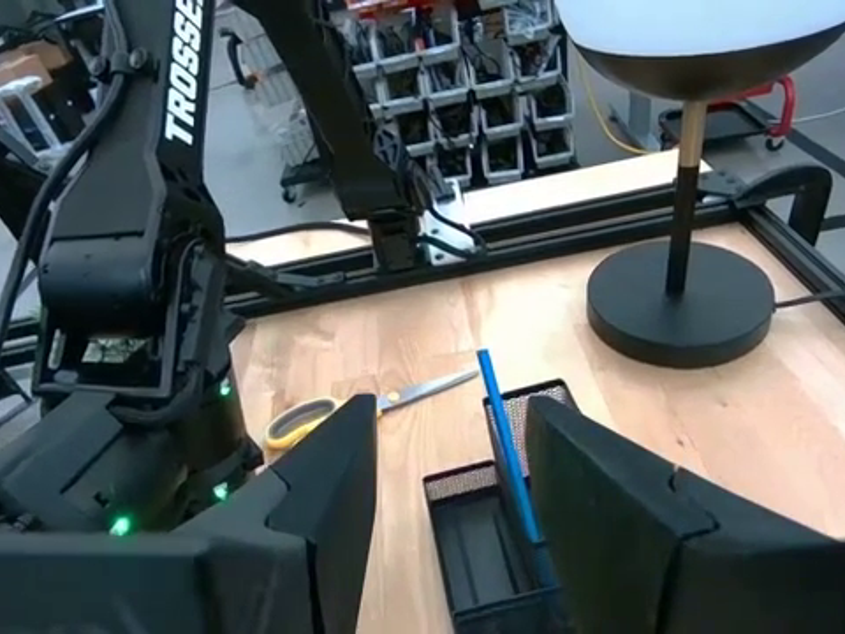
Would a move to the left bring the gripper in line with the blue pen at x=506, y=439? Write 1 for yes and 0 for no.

0

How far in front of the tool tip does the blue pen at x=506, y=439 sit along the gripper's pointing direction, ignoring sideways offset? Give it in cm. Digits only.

20.2

